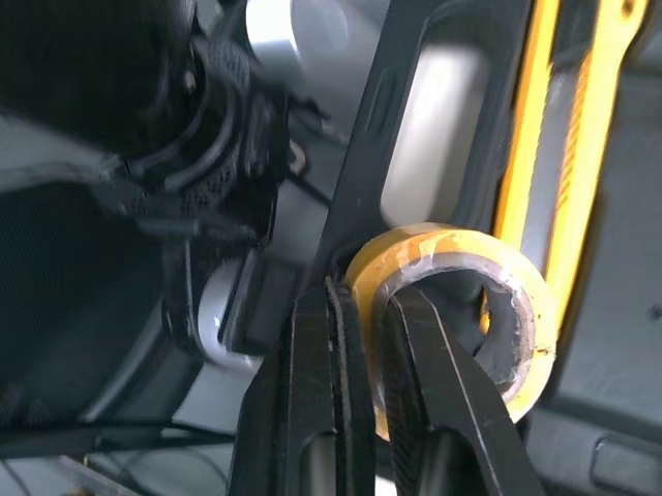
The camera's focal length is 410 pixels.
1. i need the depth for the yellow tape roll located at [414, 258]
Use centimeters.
Looks like 8.7 centimeters.
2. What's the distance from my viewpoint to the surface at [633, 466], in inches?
I'd say 4.6 inches.
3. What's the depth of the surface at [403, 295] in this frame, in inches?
3.3 inches.
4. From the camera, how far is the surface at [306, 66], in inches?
About 13.0 inches from the camera.
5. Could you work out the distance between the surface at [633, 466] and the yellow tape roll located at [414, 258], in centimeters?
~9.8 centimeters
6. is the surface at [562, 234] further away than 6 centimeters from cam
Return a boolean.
True
